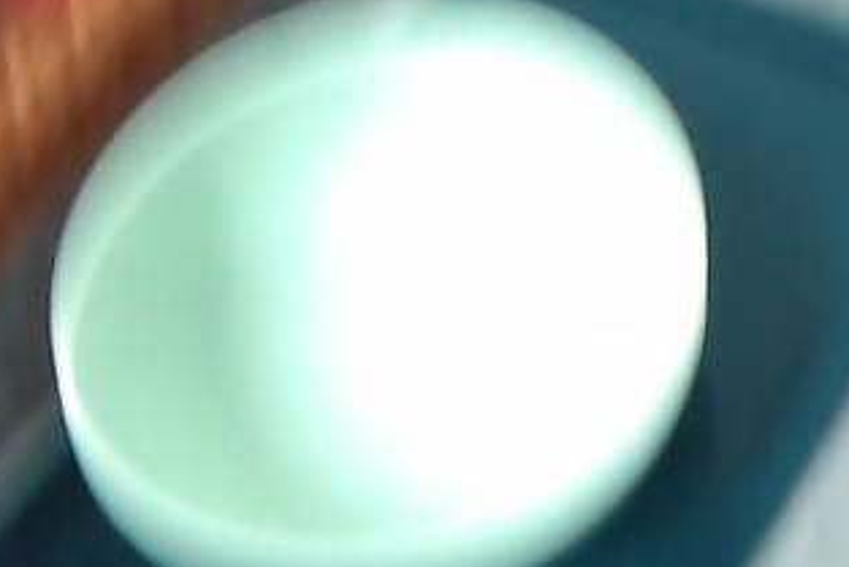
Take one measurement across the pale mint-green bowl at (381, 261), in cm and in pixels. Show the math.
Actual size ≈ 12.7 cm
Opposite edges: (52, 305), (703, 305)
Apparent size = 703 - 52 = 651 px
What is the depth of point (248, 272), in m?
0.274
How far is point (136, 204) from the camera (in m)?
0.252
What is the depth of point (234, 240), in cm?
27.0
